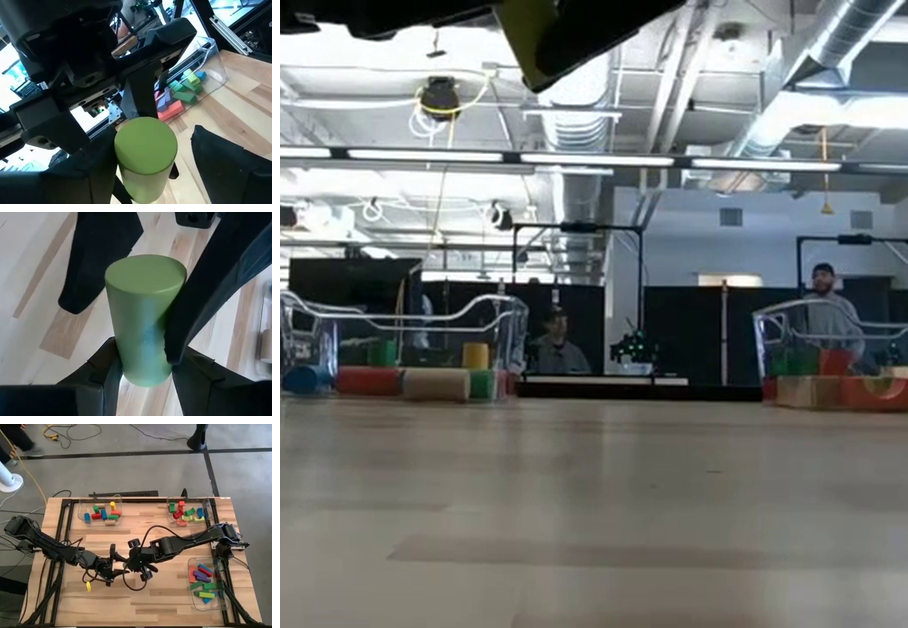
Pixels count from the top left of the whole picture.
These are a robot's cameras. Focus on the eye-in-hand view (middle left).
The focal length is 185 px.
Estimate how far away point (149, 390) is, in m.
0.288
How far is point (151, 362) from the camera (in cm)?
7.7
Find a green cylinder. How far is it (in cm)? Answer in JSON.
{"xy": [143, 319], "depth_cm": 6.0}
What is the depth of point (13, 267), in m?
0.274
